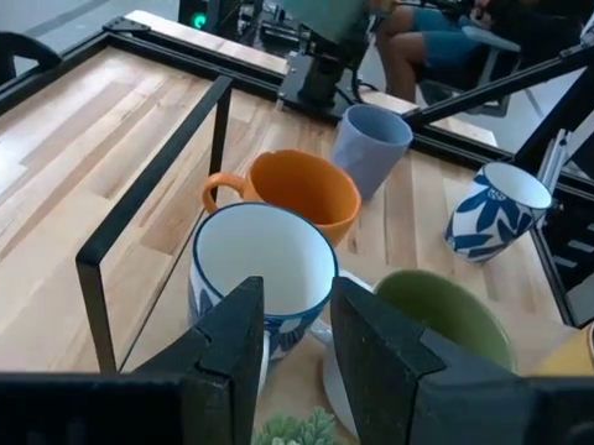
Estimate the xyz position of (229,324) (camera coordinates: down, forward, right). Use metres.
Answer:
(0.019, 0.074, -0.013)

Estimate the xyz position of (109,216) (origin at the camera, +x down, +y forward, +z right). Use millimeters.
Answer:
(-3, 177, -86)

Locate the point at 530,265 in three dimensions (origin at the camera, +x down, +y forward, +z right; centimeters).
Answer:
(5.8, 56.1, 31.3)

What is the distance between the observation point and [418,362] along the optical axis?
0.06 meters

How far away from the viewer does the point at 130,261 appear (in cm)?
37.6

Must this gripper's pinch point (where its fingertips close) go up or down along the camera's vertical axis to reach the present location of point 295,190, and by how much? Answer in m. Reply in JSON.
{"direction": "up", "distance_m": 0.047}

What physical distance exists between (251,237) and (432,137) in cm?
56.9

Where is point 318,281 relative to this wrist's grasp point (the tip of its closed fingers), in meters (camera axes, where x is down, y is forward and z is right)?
(0.014, 0.121, 0.010)

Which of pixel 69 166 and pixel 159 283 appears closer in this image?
pixel 159 283

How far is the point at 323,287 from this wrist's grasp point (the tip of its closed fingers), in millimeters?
118

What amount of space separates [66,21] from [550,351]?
314.4 cm

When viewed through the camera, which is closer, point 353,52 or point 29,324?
point 29,324

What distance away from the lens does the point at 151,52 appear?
2.184ft

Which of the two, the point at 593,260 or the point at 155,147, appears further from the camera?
the point at 593,260

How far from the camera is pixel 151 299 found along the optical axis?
35.4cm

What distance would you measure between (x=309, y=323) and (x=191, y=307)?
7.4cm

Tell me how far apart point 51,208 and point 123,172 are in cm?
9.3

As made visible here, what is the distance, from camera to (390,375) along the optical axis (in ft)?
0.23

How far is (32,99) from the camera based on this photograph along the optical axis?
0.50m

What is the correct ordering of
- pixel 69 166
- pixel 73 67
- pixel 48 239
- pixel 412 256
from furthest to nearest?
pixel 73 67, pixel 412 256, pixel 69 166, pixel 48 239

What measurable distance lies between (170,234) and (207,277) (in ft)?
0.74

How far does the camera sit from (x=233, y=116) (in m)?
0.61

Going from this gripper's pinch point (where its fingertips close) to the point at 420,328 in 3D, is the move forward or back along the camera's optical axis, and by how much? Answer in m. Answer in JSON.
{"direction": "back", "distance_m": 0.033}

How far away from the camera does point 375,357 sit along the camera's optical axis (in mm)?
75

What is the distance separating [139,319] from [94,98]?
366mm

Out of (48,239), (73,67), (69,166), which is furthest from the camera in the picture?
(73,67)

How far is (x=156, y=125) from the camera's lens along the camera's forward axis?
21.36 inches
